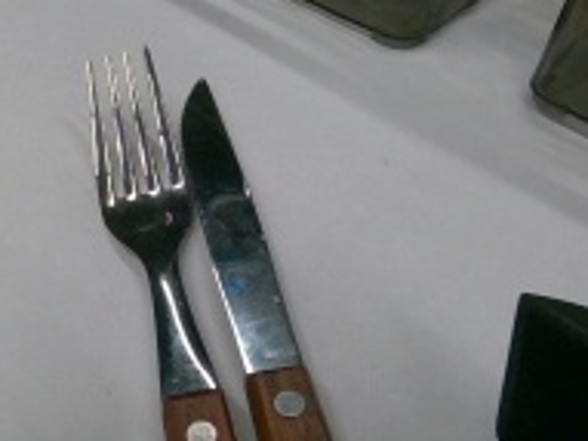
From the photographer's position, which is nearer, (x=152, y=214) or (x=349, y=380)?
(x=349, y=380)

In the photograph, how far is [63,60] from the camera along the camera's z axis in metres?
0.219

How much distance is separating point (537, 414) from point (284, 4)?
189 mm

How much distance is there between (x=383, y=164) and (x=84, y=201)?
0.082 meters

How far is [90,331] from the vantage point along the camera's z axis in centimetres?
14.8

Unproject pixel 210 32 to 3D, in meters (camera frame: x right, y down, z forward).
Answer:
(-0.029, -0.064, 0.233)

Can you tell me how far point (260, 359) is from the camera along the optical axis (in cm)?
14.1

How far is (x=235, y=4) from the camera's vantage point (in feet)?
0.807

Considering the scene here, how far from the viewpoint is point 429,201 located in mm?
184

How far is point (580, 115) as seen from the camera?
8.13 inches

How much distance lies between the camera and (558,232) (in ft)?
0.587

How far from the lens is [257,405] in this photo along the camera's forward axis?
132 mm

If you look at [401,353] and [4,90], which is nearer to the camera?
[401,353]

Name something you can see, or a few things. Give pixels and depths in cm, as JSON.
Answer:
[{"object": "wooden-handled fork", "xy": [155, 260], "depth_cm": 15.9}]

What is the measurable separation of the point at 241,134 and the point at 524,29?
4.20 inches

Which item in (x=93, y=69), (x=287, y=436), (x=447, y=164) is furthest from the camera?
(x=93, y=69)

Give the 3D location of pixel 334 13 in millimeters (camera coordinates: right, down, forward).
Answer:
(12, -70, 240)

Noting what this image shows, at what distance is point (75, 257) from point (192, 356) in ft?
0.145
